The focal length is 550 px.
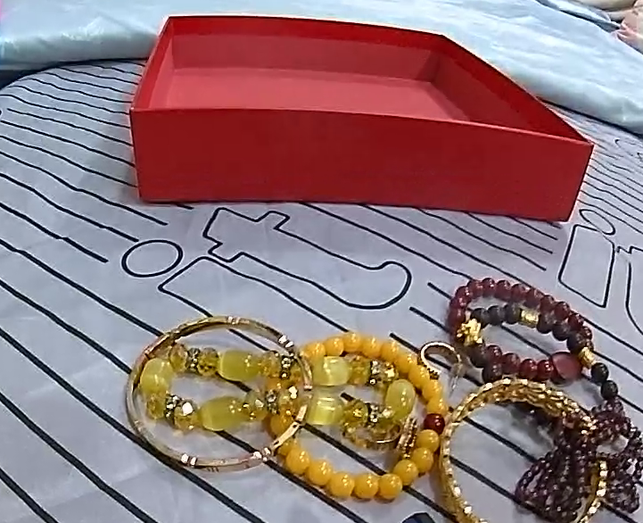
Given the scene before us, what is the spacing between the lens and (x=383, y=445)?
0.537 ft

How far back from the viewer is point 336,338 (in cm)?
19.3

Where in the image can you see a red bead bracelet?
[523,329]

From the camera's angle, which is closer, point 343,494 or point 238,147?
point 343,494

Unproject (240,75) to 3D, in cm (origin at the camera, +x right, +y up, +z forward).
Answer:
(-5.9, 15.4, 43.3)

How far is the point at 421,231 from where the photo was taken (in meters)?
0.267

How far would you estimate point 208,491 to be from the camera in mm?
143

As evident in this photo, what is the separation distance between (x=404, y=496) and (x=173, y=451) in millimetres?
71

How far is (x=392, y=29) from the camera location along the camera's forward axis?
0.451 metres

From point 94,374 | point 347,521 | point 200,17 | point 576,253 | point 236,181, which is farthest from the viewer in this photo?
point 200,17

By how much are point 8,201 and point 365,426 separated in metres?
0.210

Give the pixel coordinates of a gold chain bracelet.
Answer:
(515,472)

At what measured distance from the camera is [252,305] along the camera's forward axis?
0.207 meters

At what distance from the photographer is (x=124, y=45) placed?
1.434 feet

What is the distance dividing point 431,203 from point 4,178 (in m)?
0.230

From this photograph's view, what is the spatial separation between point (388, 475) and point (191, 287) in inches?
4.16

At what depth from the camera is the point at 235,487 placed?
0.146 metres

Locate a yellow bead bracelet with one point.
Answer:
[358,419]

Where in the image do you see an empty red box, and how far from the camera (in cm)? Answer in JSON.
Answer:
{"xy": [358, 169], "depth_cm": 26.4}

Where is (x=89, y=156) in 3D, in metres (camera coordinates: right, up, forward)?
(-0.131, 0.065, 0.298)

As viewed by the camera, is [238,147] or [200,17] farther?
[200,17]
